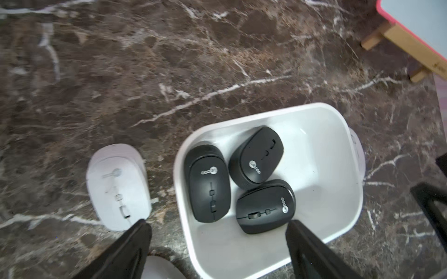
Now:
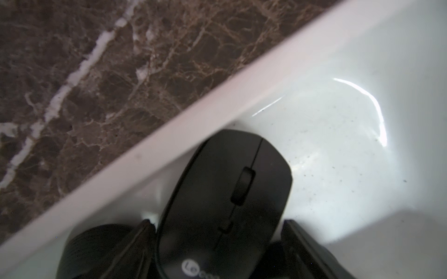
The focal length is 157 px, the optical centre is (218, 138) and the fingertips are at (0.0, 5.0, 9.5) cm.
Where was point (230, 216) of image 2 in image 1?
[266, 150]
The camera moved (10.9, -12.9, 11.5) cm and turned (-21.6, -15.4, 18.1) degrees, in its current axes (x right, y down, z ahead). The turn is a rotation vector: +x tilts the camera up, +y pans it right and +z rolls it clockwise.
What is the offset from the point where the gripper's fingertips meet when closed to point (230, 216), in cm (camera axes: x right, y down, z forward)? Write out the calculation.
In image 1: (266, 150)
Lens distortion: small
With the camera's turn undone = (266, 150) rotated by (21.6, 15.4, -18.1) degrees = (314, 60)
Shift in y = 60 - 216 = -156 px
Pixels from centre = 60 - 138 = -78 px
Depth = (focal length * move down - pixels from centre * move ahead) / shift = (157 * (-12.9) - (-78) * 11.5) / (-156) = (-2025.3 - (-897)) / (-156) = -1128.3 / (-156) = 7.2 cm
Right of the camera ~ 0.5 cm
Down from the camera ~ 3.4 cm
From the fingertips = (right, down, depth) - fingertips = (0.5, 3.4, 7.2) - (0.0, 5.0, 9.5) = (0.5, -1.6, -2.3) cm
Between the fingers? no
